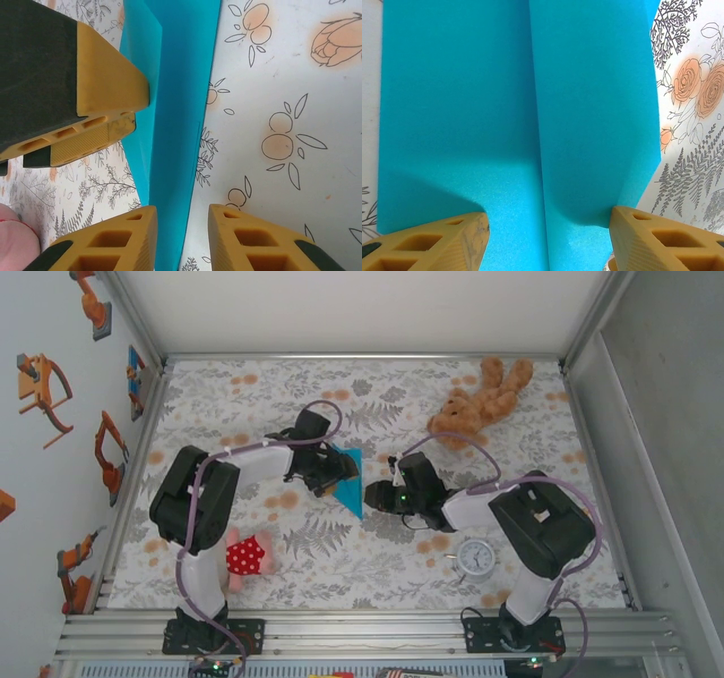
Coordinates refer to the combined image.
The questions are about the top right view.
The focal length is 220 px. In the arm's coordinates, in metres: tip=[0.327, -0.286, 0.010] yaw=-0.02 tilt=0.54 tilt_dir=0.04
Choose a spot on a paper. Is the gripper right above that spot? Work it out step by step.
Paper: pixel (504, 101)
Spot straight below the gripper: (537, 209)
Gap right in the picture: about -0.009 m
Gap up in the picture: about 0.050 m
Picture right, in the arm's axes = (cos(yaw), sin(yaw)) = (cos(-0.02), sin(-0.02)) = (1.000, -0.020)
Picture up, in the arm's axes = (-sin(yaw), cos(yaw)) = (0.020, 1.000)
Move = gap right * picture right + gap up * picture up = -0.009 * (1.000, -0.020) + 0.050 * (0.020, 1.000) = (-0.008, 0.050) m
New position = tip + move = (0.327, -0.286) + (-0.008, 0.050) = (0.319, -0.236) m
Length of the move = sqrt((-0.008)^2 + 0.050^2) = 0.051 m
Lined up (within 0.02 m)? 0.051 >= 0.02, so no
